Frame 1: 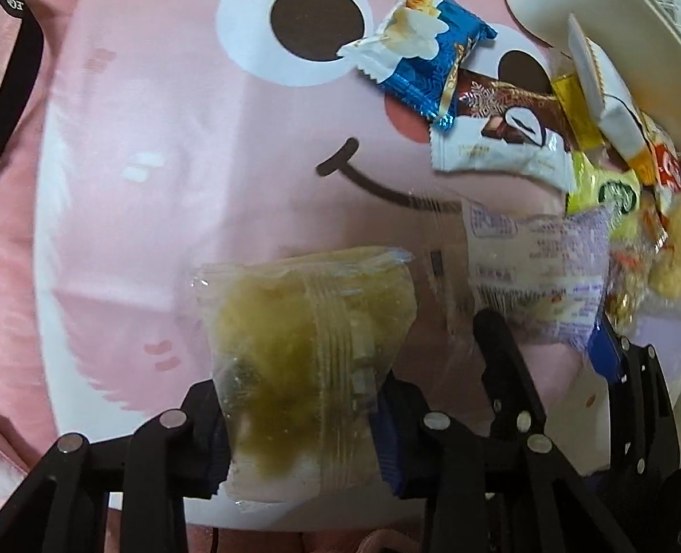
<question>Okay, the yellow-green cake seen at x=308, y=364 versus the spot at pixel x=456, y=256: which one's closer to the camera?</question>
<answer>the yellow-green cake seen at x=308, y=364</answer>
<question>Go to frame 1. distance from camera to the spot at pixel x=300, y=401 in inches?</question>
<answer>about 3.5 inches</answer>
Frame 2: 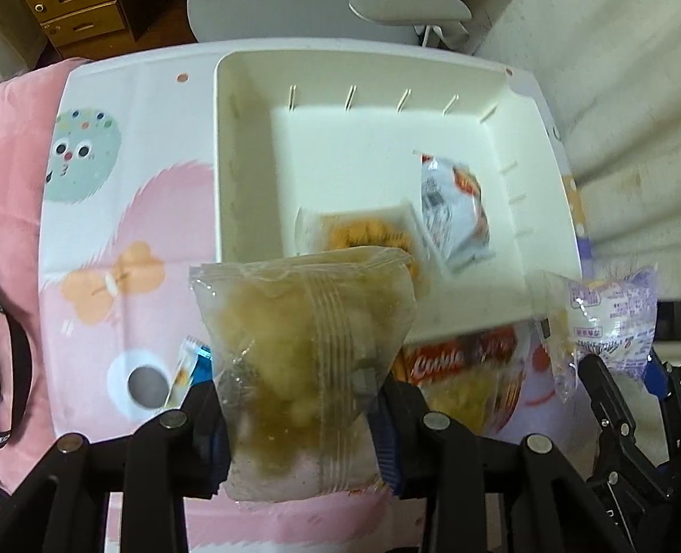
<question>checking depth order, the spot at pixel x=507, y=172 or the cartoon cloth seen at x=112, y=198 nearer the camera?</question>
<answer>the cartoon cloth seen at x=112, y=198</answer>
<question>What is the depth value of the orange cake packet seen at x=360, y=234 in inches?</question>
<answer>about 11.2 inches</answer>
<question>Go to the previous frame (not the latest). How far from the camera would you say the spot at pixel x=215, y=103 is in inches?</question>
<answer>about 4.8 inches</answer>
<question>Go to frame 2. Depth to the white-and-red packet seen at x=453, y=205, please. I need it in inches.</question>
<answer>about 11.8 inches</answer>
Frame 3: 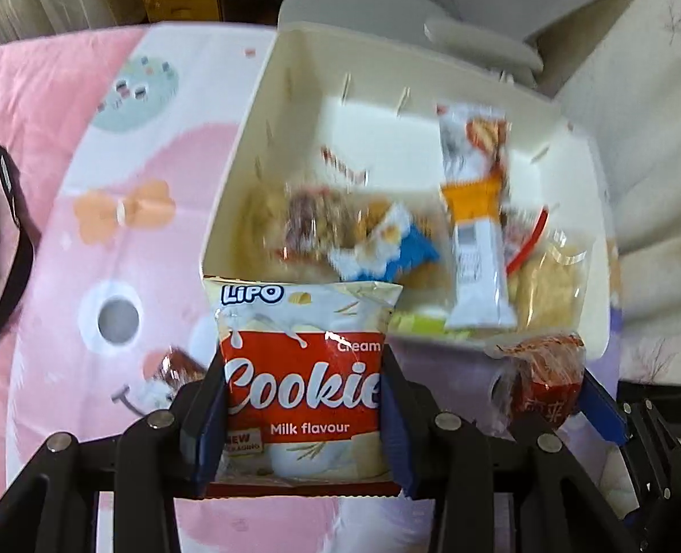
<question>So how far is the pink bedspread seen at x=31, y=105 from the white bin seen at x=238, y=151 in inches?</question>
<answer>about 22.6 inches</answer>
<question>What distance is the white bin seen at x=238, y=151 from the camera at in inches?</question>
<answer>about 8.5 inches</answer>
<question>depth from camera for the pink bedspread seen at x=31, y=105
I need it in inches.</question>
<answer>about 15.9 inches</answer>
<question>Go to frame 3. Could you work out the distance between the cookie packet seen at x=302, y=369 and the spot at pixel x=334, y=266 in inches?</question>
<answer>about 5.1 inches</answer>
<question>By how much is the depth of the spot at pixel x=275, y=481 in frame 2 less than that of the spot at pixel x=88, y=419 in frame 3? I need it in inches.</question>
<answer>5.4 inches</answer>
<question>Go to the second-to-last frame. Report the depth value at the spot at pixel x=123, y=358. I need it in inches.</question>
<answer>about 10.7 inches</answer>
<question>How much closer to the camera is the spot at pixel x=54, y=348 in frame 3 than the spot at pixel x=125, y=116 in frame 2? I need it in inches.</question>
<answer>2.2 inches</answer>
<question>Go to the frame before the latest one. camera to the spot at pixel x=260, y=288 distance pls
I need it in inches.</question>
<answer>about 3.6 inches</answer>
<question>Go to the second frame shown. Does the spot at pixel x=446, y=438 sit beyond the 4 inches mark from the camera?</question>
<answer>nope</answer>
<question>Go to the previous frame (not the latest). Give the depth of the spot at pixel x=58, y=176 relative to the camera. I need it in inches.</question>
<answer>about 10.7 inches</answer>
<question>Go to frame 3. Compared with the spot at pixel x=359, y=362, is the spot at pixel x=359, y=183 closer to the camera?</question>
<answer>nope</answer>
